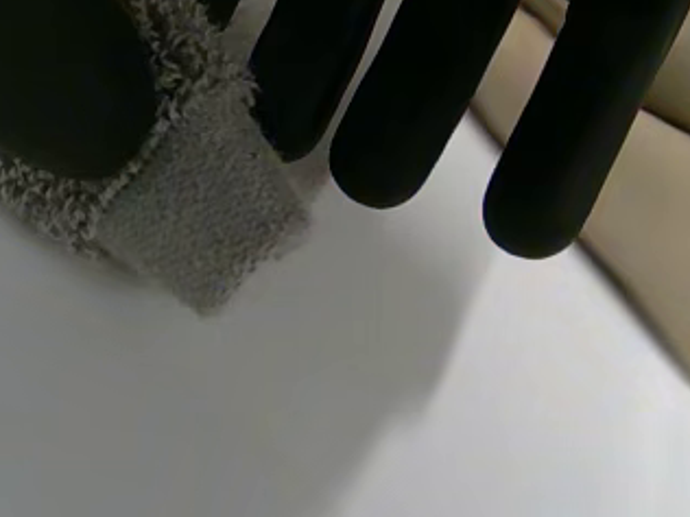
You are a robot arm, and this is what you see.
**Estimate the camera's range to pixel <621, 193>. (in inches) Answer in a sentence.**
Its depth is about 8 in.

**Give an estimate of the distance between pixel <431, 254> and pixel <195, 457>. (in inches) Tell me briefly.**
Approximately 3 in.

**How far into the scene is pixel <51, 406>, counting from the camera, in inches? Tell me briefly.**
Maybe 4 in.

